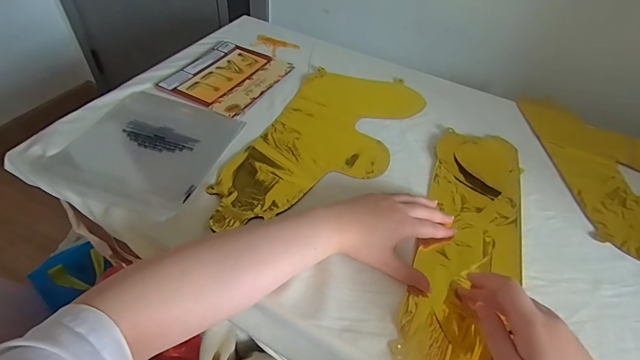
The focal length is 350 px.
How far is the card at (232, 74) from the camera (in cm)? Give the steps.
Endpoints: (155, 86), (293, 66)
True span ≈ 25.5 cm
Span in the image = √((293 - 155)² + (86 - 66)²) = 139 px
Distance from the camera = focal length × true span / span in the image = 350 × 25.5 / 139 = 64.2 cm
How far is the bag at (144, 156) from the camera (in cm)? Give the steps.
Endpoints: (50, 187), (243, 122)
True span ≈ 29.6 cm
Span in the image = √((243 - 50)² + (187 - 122)²) = 204 px
Distance from the camera = focal length × true span / span in the image = 350 × 29.6 / 204 = 50.8 cm
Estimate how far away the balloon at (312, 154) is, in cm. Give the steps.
Endpoints: (358, 77), (215, 231)
True span ≈ 32.5 cm
Span in the image = √((358 - 215)² + (231 - 77)²) = 210 px
Distance from the camera = focal length × true span / span in the image = 350 × 32.5 / 210 = 54.2 cm
